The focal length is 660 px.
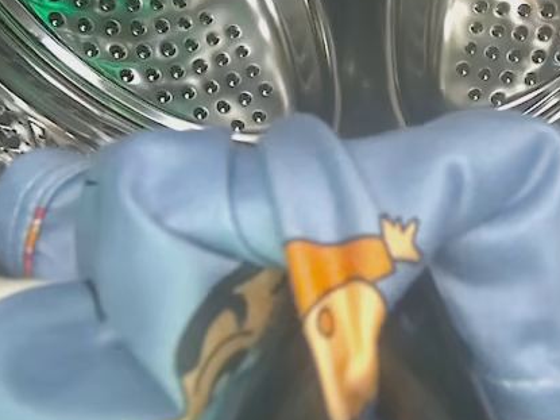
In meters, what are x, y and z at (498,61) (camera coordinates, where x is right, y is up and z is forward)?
(0.146, 0.099, 0.425)

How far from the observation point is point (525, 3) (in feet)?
1.322

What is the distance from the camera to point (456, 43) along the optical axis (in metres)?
0.417

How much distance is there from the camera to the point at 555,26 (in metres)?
0.409

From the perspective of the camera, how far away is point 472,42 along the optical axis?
1.373 feet

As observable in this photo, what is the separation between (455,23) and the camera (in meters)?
0.409

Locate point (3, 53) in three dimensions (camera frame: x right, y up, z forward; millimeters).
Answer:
(-162, 93, 414)

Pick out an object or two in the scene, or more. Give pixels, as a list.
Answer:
- light blue garment (462, 266)

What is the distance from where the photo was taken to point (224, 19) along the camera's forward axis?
418 millimetres

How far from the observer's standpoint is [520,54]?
0.422 meters

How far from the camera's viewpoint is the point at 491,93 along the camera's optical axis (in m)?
0.436
